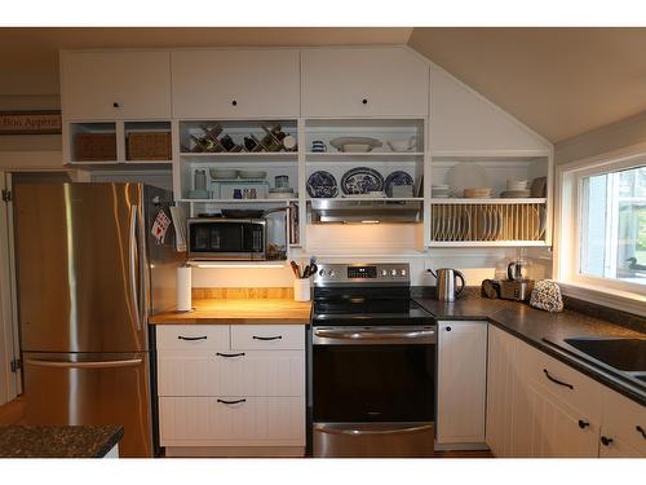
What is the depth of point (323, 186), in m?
2.557
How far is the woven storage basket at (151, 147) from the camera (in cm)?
233.6
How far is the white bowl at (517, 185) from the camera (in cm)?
240.8
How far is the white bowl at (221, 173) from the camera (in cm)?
249.6
